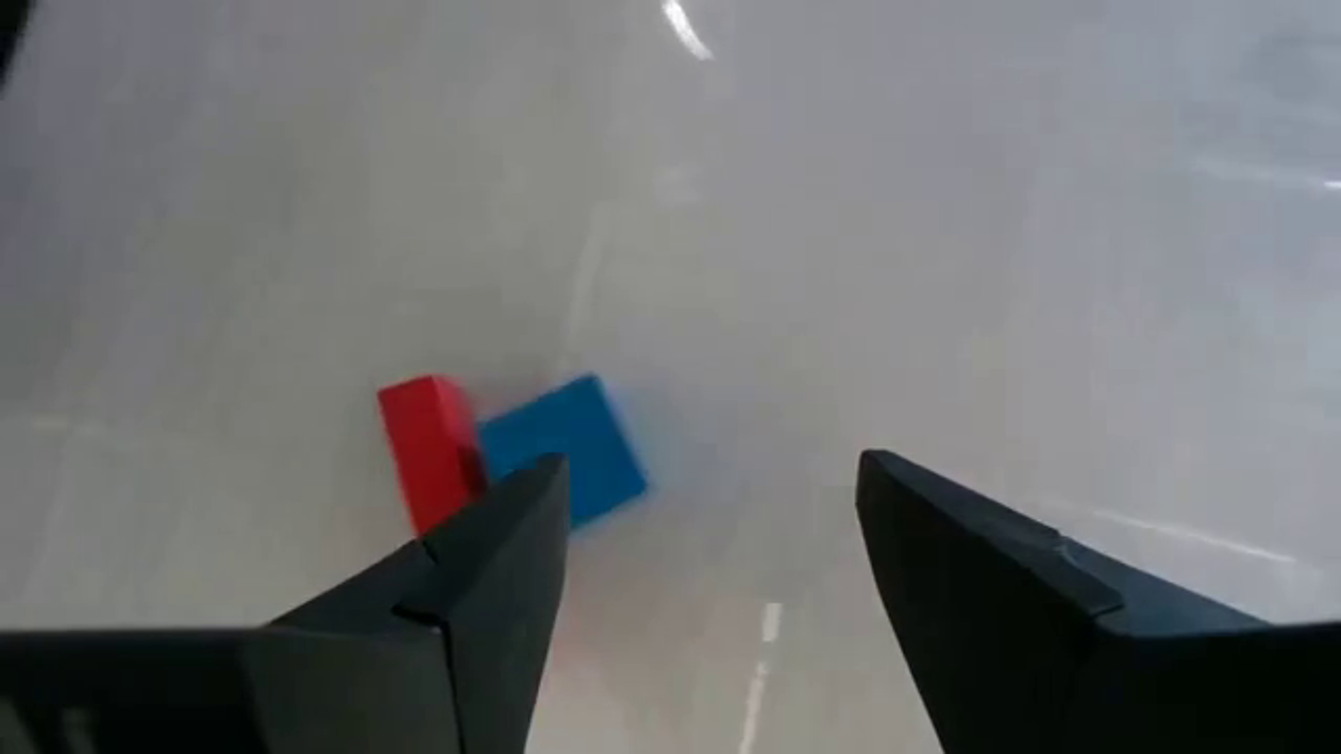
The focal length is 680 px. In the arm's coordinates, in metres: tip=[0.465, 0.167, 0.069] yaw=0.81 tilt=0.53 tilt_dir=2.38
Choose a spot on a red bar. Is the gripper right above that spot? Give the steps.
Red bar: at (424, 445)
Where the gripper would land: (709, 487)
Gap right in the image ~ -0.063 m
Gap up in the image ~ 0.009 m
Image right, in the arm's axes = (cos(yaw), sin(yaw)) = (cos(0.81), sin(0.81)) = (0.689, 0.724)
Image up, in the arm's axes = (-sin(yaw), cos(yaw)) = (-0.724, 0.689)
Move = gap right * image right + gap up * image up = -0.063 * (0.689, 0.724) + 0.009 * (-0.724, 0.689) = (-0.050, -0.039) m
Target = tip + move = (0.465, 0.167) + (-0.050, -0.039) = (0.415, 0.128) m
Length of the move = sqrt((-0.050)**2 + (-0.039)**2) = 0.063 m
Lined up (within 0.02 m)? 0.063 >= 0.02, so no
